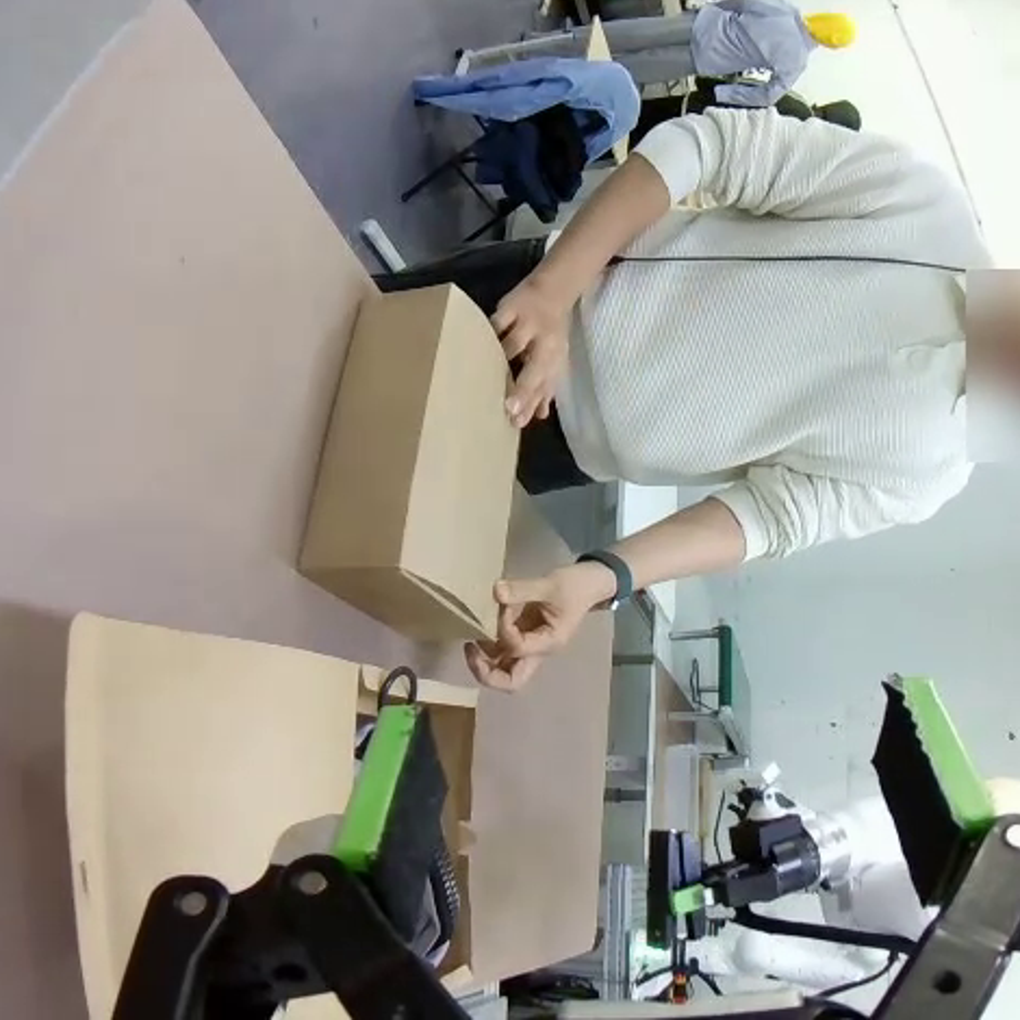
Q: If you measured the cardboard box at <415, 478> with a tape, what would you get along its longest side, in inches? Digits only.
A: 10.8
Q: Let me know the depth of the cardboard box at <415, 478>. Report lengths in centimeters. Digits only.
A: 53.1
